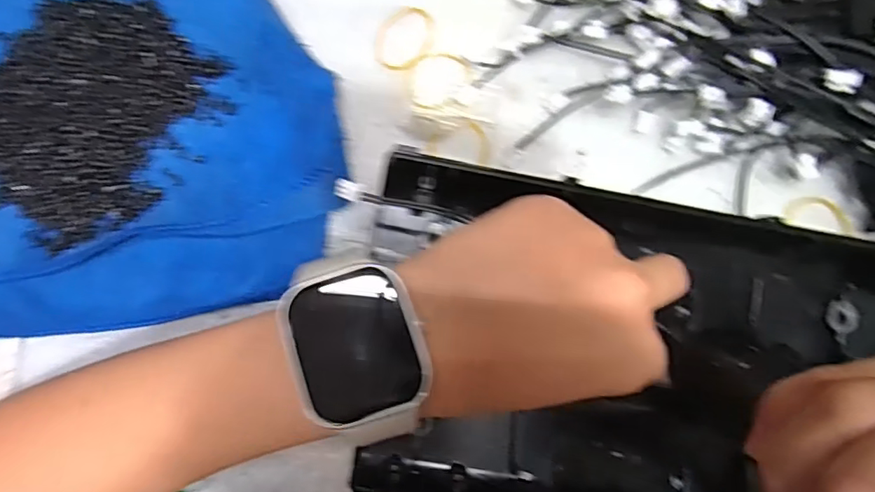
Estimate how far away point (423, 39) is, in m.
0.271
